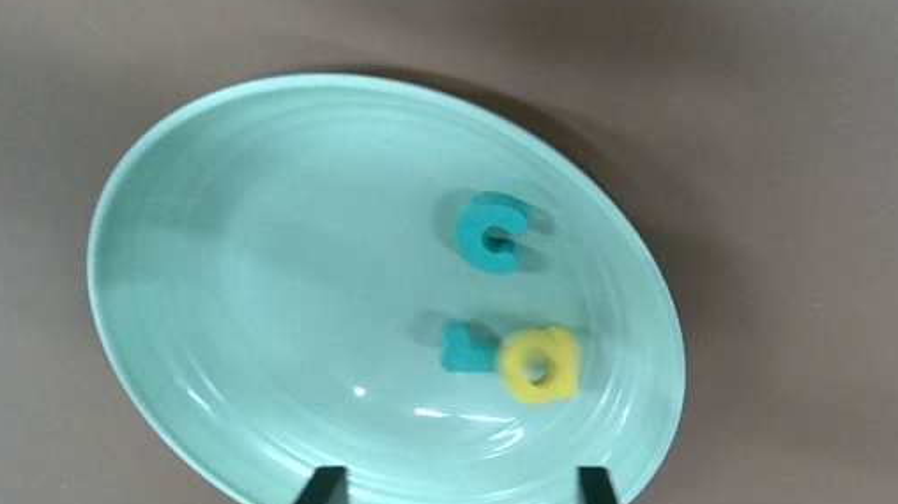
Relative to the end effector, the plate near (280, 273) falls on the left.
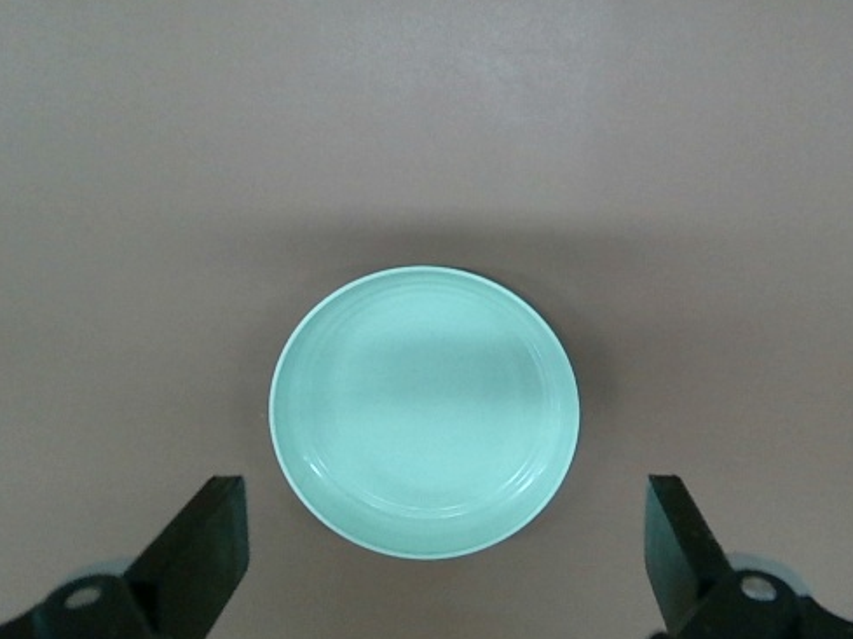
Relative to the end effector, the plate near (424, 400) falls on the left.
